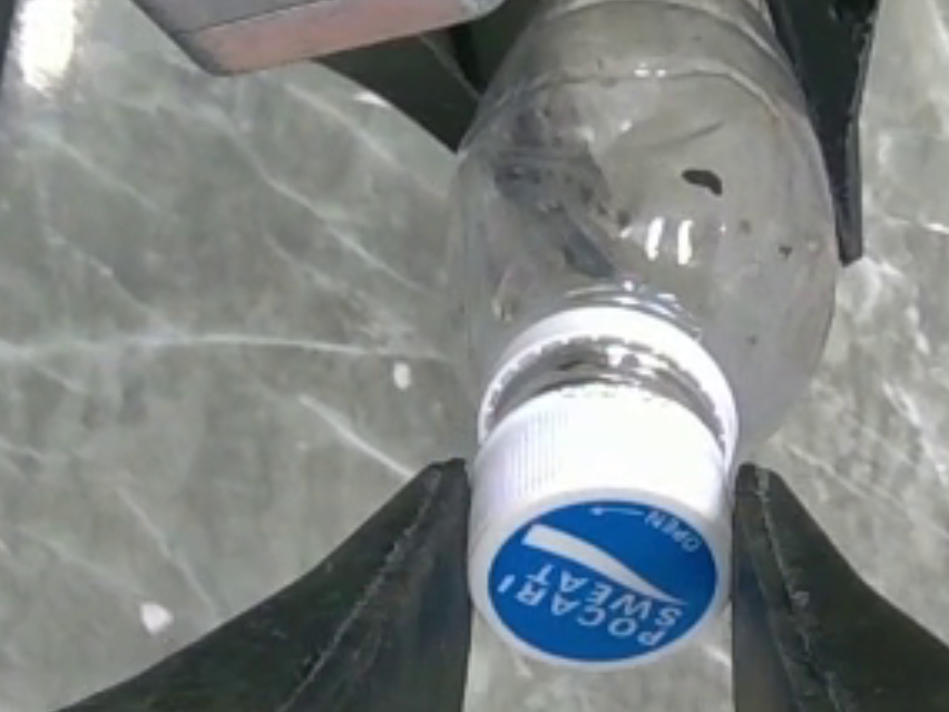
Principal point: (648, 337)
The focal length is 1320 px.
Suppose the camera sits at the origin with axes x right, y down, z forward. Where, in cm, is the bottle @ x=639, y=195?
Answer:
[-0.1, -1.8, 17.2]
